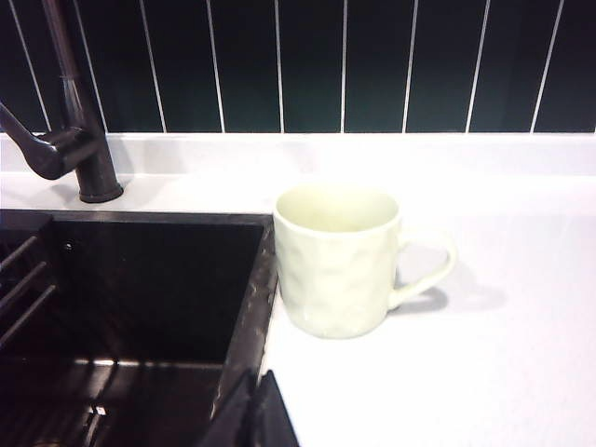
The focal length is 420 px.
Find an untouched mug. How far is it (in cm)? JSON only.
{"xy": [340, 235], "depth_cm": 25.6}
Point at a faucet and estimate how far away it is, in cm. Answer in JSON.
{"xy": [77, 146], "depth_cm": 45.7}
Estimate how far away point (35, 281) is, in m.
0.45
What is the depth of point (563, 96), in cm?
50.6
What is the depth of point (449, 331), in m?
0.31
